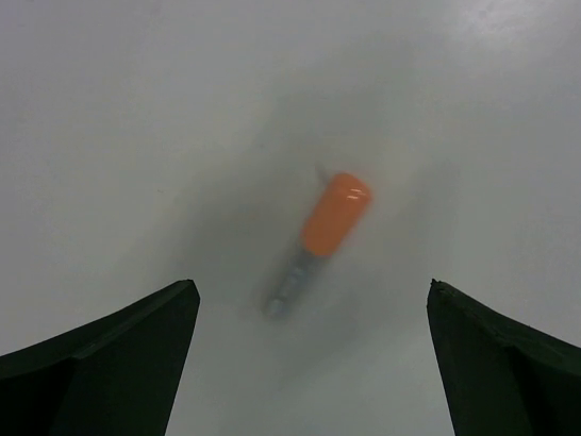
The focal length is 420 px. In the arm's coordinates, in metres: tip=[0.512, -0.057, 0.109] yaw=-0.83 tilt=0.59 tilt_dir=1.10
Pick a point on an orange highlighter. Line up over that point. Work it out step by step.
Orange highlighter: at (341, 206)
Where the gripper would land: (347, 228)
Offset right in the image ≈ -0.004 m
Offset up in the image ≈ 0.012 m
Image right, in the arm's axes = (cos(yaw), sin(yaw)) = (cos(-0.83), sin(-0.83)) = (0.675, -0.738)
Image up, in the arm's axes = (-sin(yaw), cos(yaw)) = (0.738, 0.675)
Move = offset right × image right + offset up × image up = -0.004 × (0.675, -0.738) + 0.012 × (0.738, 0.675) = (0.006, 0.011) m
Target = tip + move = (0.512, -0.057) + (0.006, 0.011) = (0.518, -0.046) m
Length of the move = √(0.006² + 0.011²) = 0.013 m
Lined up before moving (within 0.02 m)? 0.013 < 0.02, so yes
